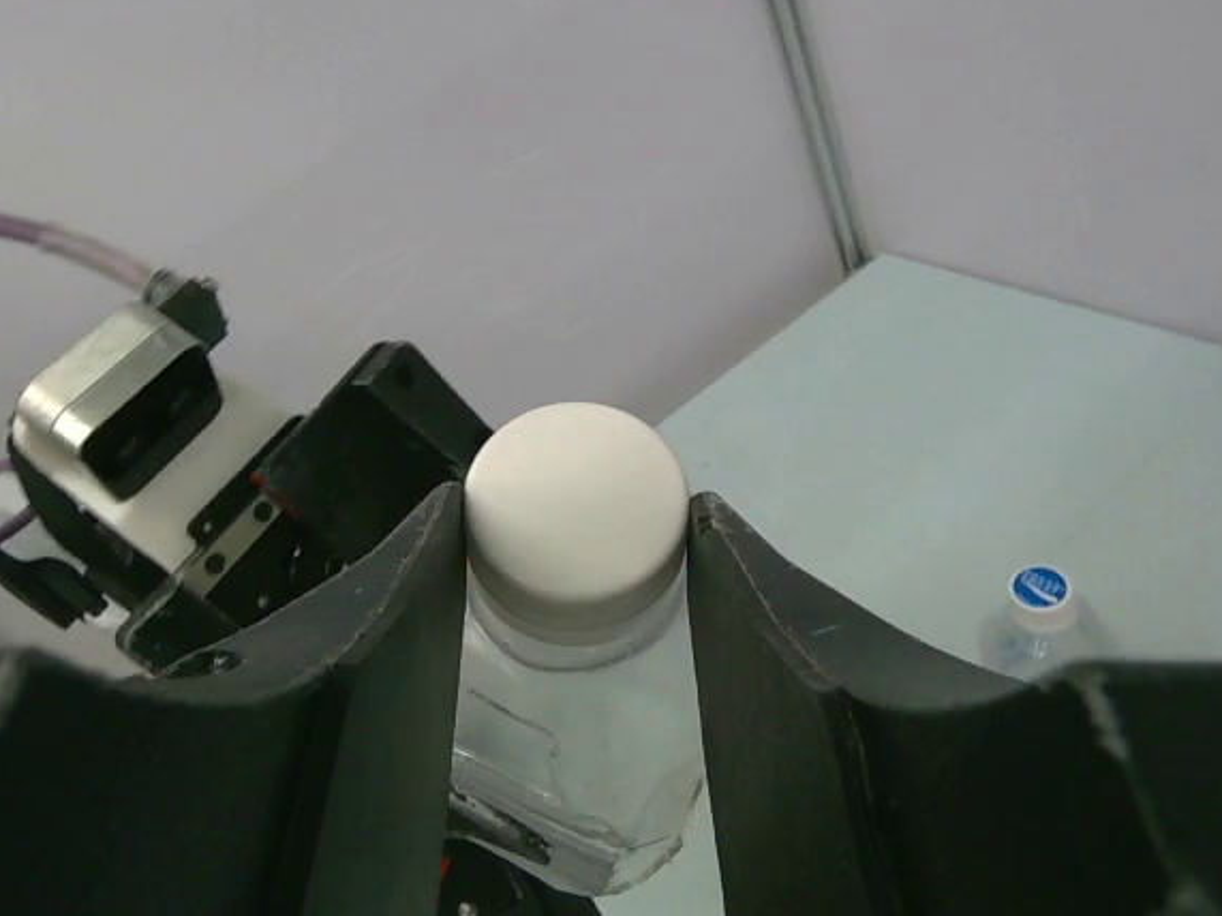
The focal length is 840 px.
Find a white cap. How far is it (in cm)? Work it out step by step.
Position in the image: (574, 493)
Edge pixels: (576, 403), (576, 643)
Apparent size = 643 − 403 = 240 px
True size ≈ 4.1 cm
Depth = focal length × true size ÷ apparent size = 840 × 4.1 ÷ 240 = 14.3 cm
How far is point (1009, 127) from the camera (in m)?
0.782
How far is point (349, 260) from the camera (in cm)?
80.1
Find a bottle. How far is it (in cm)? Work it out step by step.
Position in the image: (1045, 628)
Edge pixels: (983, 638), (1087, 605)
Apparent size = √((1087 − 983)² + (638 − 605)²) = 109 px
True size ≈ 5.6 cm
Depth = focal length × true size ÷ apparent size = 840 × 5.6 ÷ 109 = 43.2 cm
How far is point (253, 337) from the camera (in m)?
0.784
